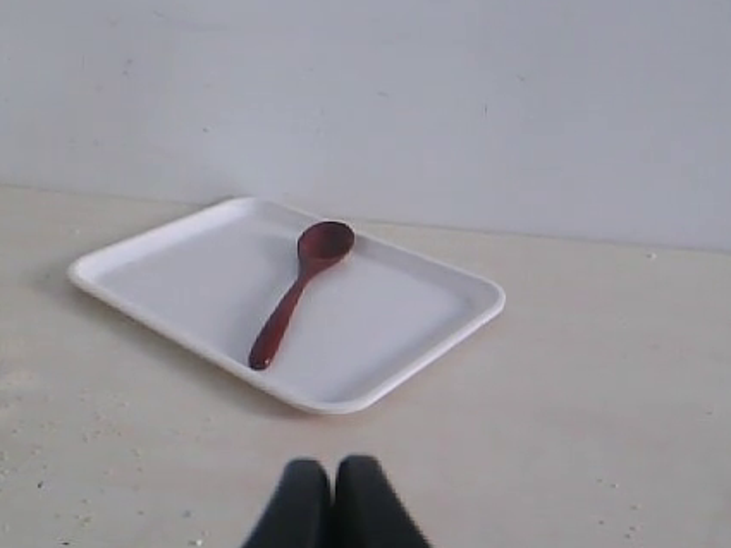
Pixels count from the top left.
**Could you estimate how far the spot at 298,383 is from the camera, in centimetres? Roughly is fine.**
approximately 48 cm

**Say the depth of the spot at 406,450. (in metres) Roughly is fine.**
approximately 0.44 m

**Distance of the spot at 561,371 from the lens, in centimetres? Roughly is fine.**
approximately 51 cm

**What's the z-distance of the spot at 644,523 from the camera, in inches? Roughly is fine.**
approximately 16 in

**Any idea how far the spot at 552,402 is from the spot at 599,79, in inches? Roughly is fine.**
approximately 10 in

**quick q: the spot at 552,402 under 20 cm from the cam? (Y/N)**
N

